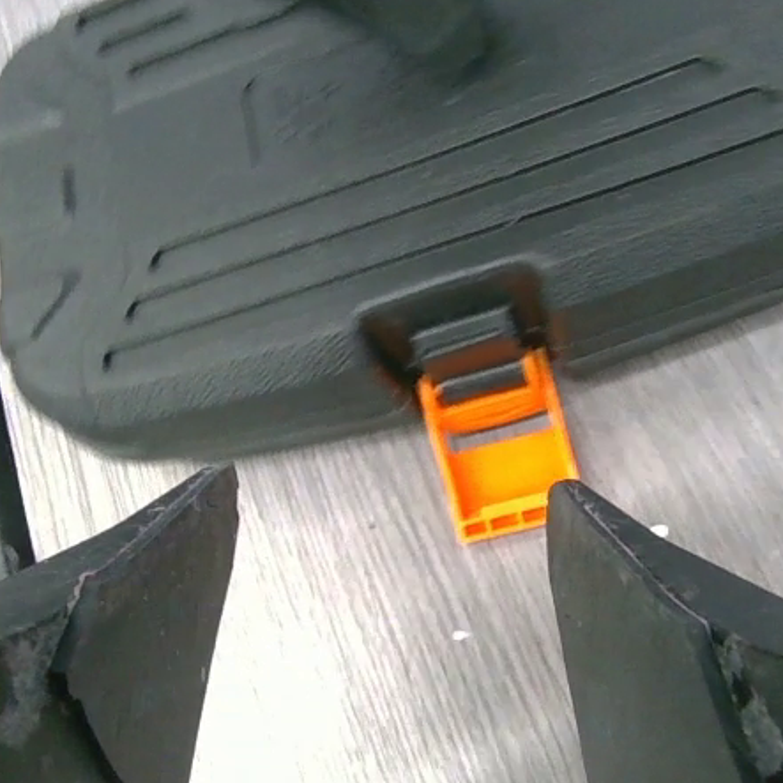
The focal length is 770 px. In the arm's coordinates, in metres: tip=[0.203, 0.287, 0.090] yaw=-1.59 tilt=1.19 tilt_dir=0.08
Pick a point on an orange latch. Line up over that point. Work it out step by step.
Orange latch: at (499, 435)
Going straight down, the gripper lands at: (454, 536)
Offset right in the picture ≈ 0.016 m
Offset up in the picture ≈ 0.025 m
Picture right, in the arm's axes = (cos(yaw), sin(yaw)) = (cos(-1.59), sin(-1.59)) = (-0.019, -1.000)
Picture up, in the arm's axes = (-sin(yaw), cos(yaw)) = (1.000, -0.019)
Move = offset right × picture right + offset up × picture up = 0.016 × (-0.019, -1.000) + 0.025 × (1.000, -0.019) = (0.025, -0.016) m
Target = tip + move = (0.203, 0.287) + (0.025, -0.016) = (0.228, 0.271) m
Distance to move = √(0.025² + (-0.016)²) = 0.030 m
Lined up to begin with (within 0.02 m)? 0.030 ≥ 0.02, so no
